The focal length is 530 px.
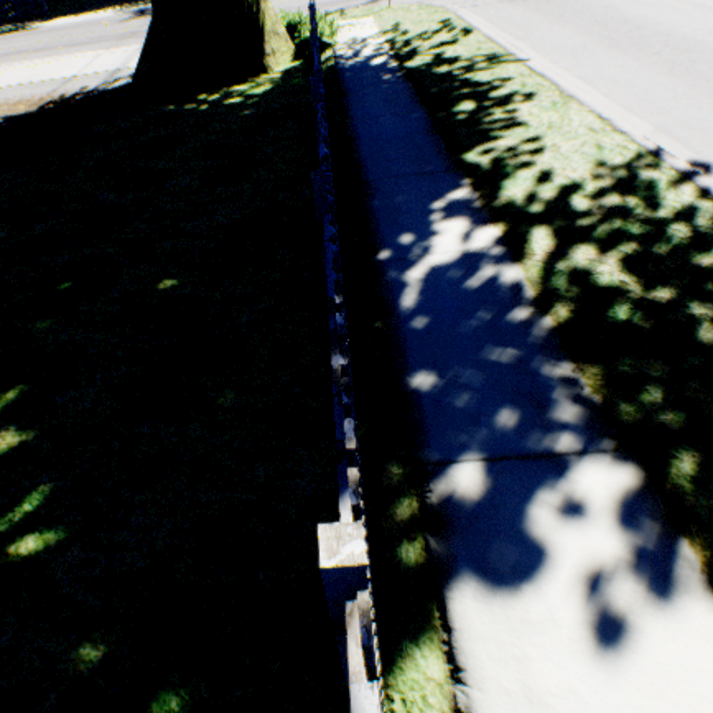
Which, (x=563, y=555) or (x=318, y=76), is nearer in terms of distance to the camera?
(x=563, y=555)

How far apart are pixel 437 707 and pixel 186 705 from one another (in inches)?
42.1

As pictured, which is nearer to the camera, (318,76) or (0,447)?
(0,447)

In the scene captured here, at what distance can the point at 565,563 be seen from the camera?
2589 mm

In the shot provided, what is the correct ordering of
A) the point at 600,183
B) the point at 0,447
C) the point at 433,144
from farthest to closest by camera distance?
the point at 433,144 → the point at 600,183 → the point at 0,447

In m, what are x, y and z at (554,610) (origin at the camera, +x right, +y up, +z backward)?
(0.85, -1.10, -2.44)

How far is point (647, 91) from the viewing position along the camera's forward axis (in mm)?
7709

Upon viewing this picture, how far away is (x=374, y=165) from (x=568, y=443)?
4.42m

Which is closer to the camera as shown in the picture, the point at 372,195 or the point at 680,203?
the point at 680,203

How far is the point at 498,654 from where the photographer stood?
2.31 meters

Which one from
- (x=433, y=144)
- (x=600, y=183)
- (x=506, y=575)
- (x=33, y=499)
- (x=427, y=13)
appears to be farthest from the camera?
(x=427, y=13)

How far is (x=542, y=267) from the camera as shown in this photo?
14.5 feet

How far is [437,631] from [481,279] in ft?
9.15

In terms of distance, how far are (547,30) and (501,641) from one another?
1237 centimetres

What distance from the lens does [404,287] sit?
4376mm

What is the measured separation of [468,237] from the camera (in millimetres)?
4887

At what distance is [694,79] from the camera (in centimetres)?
786

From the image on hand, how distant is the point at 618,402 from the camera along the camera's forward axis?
3.30 m

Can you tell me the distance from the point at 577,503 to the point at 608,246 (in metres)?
2.61

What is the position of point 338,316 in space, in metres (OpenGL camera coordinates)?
(-0.08, 0.17, -2.14)

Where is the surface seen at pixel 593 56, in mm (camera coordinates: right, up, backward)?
(4030, 5177, -9309)

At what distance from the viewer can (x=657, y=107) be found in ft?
23.6

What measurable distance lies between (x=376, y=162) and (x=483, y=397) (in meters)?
4.06
